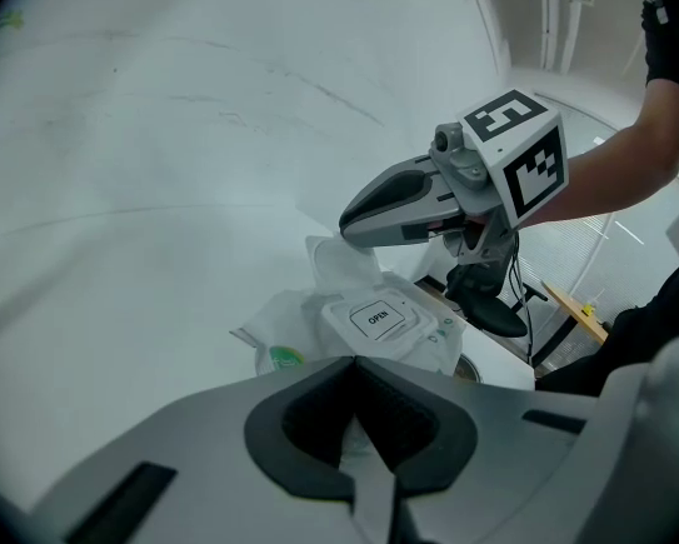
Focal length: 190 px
* **the spot at pixel (488, 292) z distance from camera:** 129 centimetres
* **the wet wipes pack at (288, 327) depth value:** 13 centimetres
* **farther from viewpoint the spot at pixel (266, 198) vs the spot at pixel (231, 235):** the spot at pixel (266, 198)
* **the spot at pixel (261, 110) range from camera:** 32 centimetres
* **distant one of the spot at pixel (215, 318), the spot at pixel (448, 214):** the spot at pixel (215, 318)
* **the spot at pixel (394, 219) z distance from camera:** 15 centimetres
